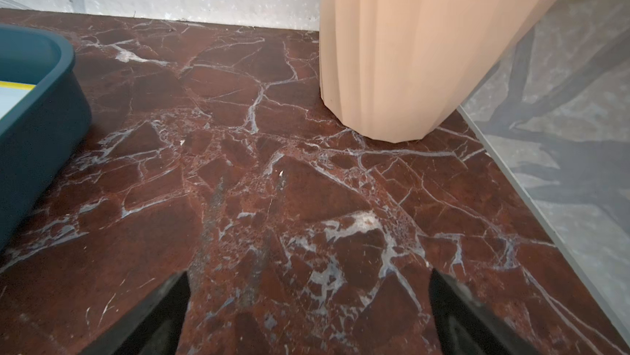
### distance gripper fingertips→the shallow teal plastic storage box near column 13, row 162 (centimeters)? No need to be exact. Leave out the unit.
20

